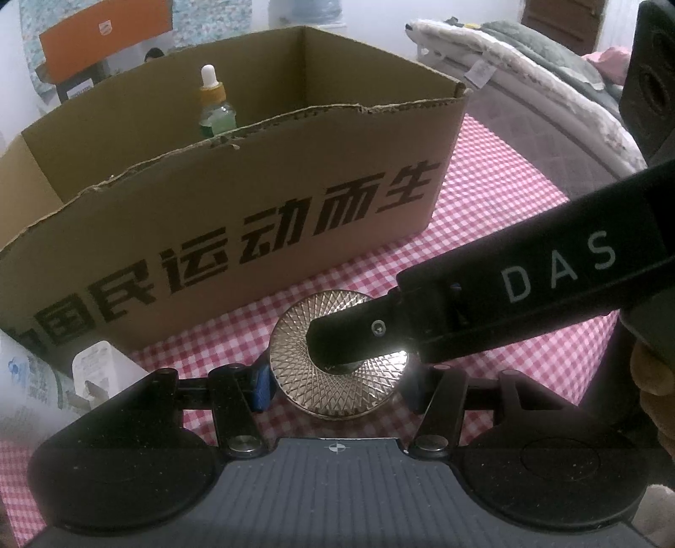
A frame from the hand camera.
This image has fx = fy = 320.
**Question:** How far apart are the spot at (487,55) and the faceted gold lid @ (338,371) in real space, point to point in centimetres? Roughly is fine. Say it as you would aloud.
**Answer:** sixty-four centimetres

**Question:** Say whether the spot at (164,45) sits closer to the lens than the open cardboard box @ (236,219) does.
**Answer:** no

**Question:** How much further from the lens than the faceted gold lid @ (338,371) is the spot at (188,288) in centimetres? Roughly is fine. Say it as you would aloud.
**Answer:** three centimetres

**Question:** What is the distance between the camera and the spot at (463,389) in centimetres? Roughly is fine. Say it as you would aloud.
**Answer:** eight centimetres

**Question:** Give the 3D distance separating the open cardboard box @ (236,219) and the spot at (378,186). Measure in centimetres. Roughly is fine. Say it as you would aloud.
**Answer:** seven centimetres

